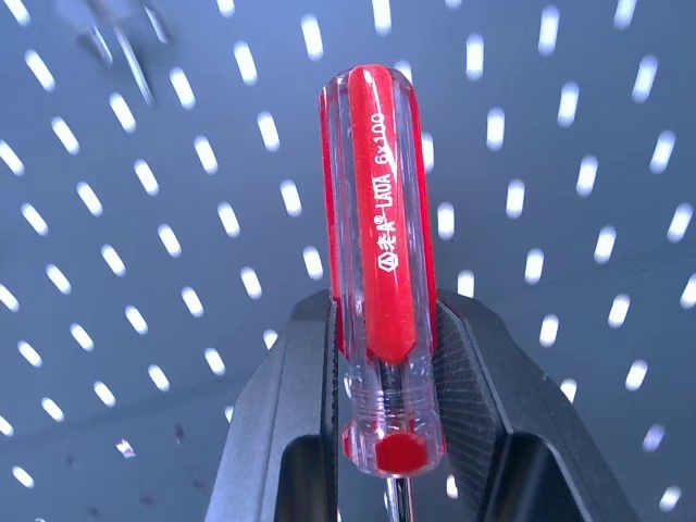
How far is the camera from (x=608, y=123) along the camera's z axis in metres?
0.12

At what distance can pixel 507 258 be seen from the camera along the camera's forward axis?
13.4cm

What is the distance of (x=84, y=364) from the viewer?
0.14 metres

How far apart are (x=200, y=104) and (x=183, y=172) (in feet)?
0.07

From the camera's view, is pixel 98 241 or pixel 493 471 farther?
pixel 98 241

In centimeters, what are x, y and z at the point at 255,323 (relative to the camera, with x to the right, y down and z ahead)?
(-3.1, 2.0, 14.0)

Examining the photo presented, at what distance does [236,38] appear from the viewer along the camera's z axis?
12.4 cm

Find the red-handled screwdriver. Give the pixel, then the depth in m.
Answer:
[382,239], 0.085 m

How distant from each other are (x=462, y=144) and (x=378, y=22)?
0.141ft

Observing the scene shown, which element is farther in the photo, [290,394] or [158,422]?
[158,422]

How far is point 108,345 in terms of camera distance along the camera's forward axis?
0.14 m

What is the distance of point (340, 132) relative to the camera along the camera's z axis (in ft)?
0.30

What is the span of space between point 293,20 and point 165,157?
5.6cm

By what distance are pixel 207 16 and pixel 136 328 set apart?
0.10m

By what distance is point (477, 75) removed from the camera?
4.89 inches

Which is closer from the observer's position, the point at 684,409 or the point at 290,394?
the point at 290,394

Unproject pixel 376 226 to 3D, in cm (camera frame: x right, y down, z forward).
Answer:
(0.6, -0.7, 8.5)

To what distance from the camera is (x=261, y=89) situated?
127mm
